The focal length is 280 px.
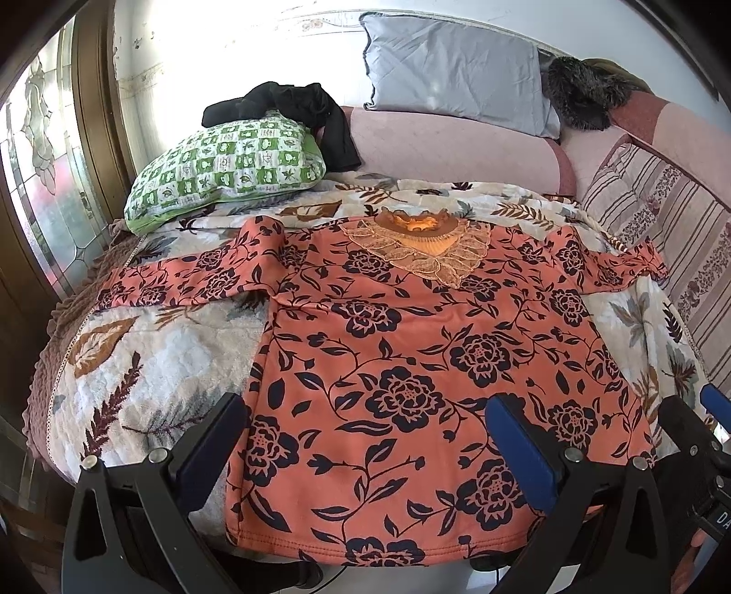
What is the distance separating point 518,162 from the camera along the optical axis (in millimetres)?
627

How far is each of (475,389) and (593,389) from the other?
0.564 ft

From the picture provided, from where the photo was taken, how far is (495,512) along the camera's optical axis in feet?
0.610

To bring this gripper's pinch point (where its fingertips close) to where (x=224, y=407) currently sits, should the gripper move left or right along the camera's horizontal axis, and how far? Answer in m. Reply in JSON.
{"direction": "left", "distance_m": 0.054}

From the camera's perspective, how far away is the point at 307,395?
272mm

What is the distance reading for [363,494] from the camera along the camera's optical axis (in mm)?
205

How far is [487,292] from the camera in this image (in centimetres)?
37.2

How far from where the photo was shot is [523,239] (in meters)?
0.485

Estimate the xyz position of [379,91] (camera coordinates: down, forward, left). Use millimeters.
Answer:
(-641, 618, -45)

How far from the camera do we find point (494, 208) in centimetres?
59.7

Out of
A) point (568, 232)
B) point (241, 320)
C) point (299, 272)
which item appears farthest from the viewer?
point (568, 232)

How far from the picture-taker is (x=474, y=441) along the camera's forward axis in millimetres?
231

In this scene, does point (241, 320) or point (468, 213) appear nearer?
point (241, 320)

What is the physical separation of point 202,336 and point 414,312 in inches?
10.50

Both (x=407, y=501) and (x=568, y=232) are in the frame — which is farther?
(x=568, y=232)

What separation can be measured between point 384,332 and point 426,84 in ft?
2.467

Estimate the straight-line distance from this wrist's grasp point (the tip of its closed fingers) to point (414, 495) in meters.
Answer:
0.149

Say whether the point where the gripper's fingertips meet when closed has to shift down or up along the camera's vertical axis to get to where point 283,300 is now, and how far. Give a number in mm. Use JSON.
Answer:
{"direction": "up", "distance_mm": 52}

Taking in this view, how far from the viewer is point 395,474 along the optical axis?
21.5 centimetres

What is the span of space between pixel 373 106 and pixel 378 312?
704 millimetres

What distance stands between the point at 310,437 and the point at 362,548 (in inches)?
4.54

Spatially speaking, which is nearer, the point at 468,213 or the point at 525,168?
the point at 468,213

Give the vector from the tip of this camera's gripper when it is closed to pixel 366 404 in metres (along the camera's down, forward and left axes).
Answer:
(0.053, 0.132, -0.003)

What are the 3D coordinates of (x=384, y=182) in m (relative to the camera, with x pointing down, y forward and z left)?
(-0.333, 0.654, -0.050)

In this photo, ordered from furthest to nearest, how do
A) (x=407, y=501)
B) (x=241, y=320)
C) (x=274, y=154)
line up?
(x=274, y=154)
(x=241, y=320)
(x=407, y=501)

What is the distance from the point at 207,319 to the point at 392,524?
12.85 inches

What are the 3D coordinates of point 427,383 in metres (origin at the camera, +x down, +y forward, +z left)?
(0.072, 0.280, -0.065)
